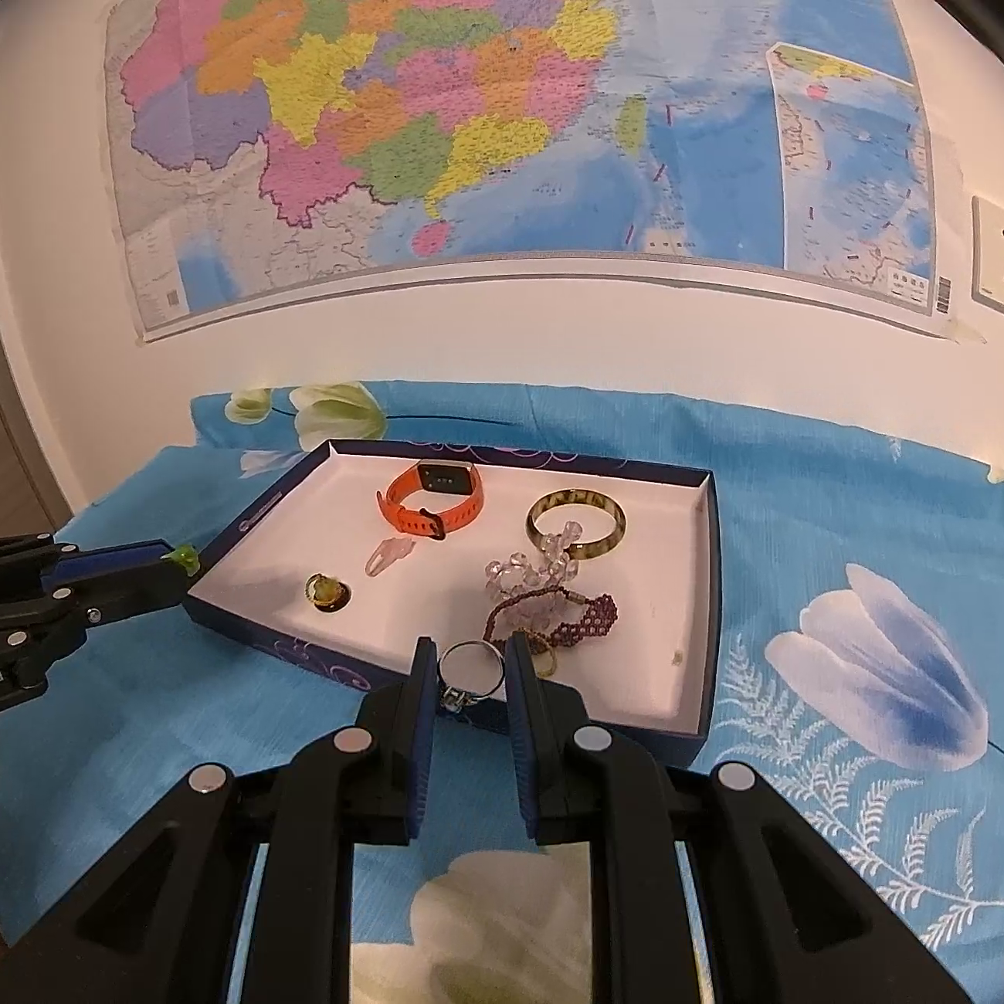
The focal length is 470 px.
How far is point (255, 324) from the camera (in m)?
0.460
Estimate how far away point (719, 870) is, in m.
0.053
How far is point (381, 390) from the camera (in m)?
0.432
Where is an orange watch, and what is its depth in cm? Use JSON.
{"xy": [446, 479], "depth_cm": 33.4}
